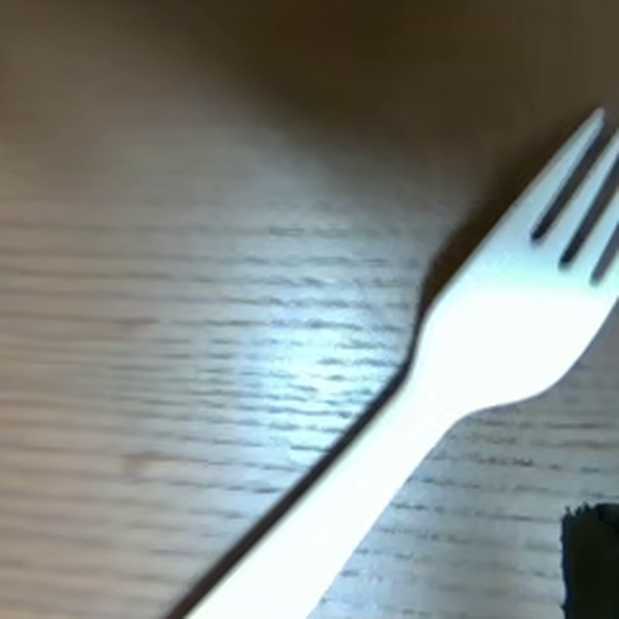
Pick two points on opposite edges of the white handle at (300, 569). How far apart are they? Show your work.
Actual span ~ 1.8 cm
Edges: (264, 537), (325, 592)
Apparent span = sqrt((325 - 264)**2 + (592 - 537)**2) = 82 px
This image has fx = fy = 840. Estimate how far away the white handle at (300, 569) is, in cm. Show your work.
Distance from the camera = focal length * actual span / apparent span = 840 * 1.8 / 82 = 18.4 cm
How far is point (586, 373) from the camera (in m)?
0.153
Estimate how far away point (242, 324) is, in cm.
16.1
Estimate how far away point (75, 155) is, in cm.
15.7
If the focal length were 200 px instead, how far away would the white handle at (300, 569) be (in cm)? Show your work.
Distance from the camera = focal length * actual span / apparent span = 200 * 1.8 / 82 = 4.4 cm
